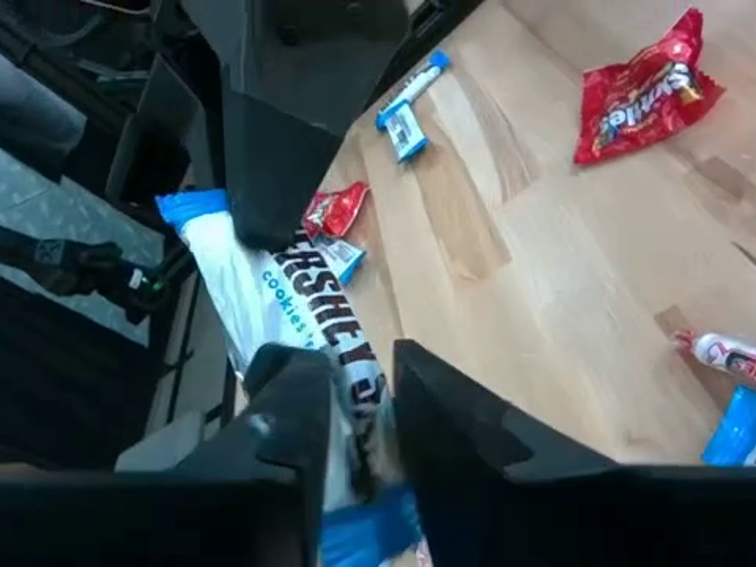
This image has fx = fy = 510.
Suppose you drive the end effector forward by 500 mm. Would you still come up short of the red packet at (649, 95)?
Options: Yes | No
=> No
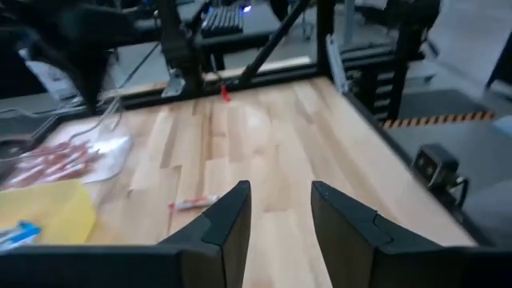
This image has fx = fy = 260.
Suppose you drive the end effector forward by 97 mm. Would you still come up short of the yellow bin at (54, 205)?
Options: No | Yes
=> Yes
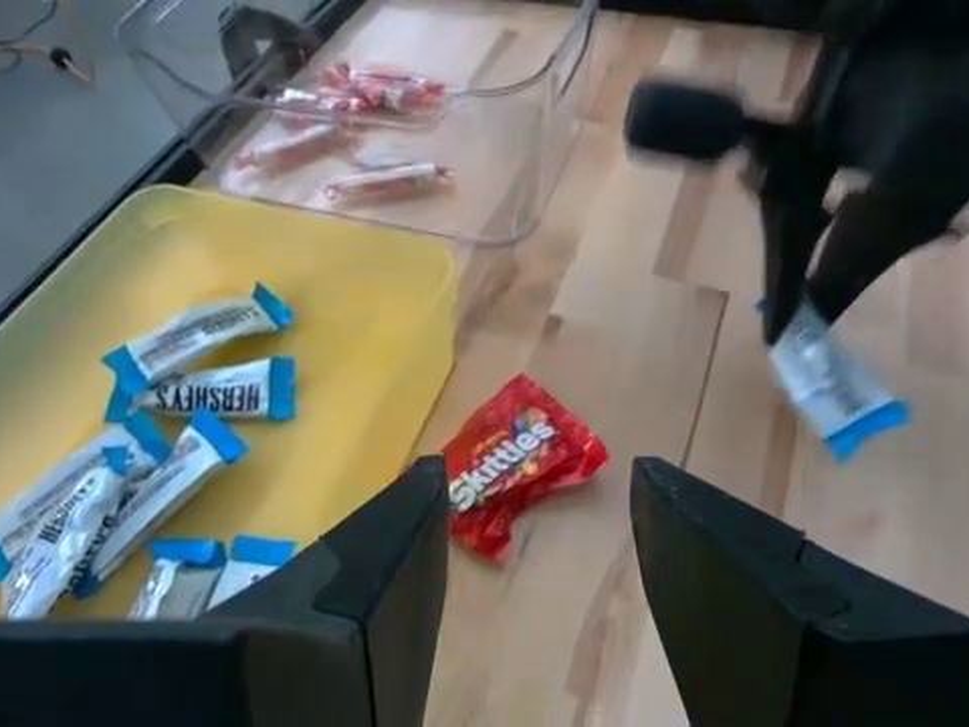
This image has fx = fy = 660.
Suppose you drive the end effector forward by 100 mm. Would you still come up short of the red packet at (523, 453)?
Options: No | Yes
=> Yes
